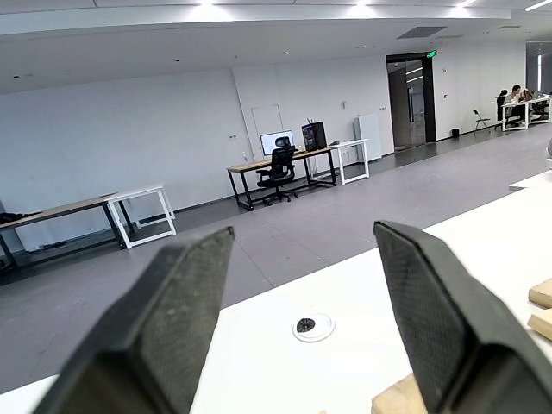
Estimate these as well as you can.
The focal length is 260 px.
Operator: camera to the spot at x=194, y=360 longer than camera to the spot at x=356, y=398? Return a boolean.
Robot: false
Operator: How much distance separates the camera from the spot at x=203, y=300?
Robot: approx. 7.6 cm
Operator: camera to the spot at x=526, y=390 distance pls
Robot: approx. 4.4 cm
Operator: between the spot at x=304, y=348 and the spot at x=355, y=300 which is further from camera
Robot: the spot at x=355, y=300
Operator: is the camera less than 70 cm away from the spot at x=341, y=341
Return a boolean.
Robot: true
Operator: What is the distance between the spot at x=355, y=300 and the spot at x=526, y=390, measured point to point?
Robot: approx. 37.7 cm
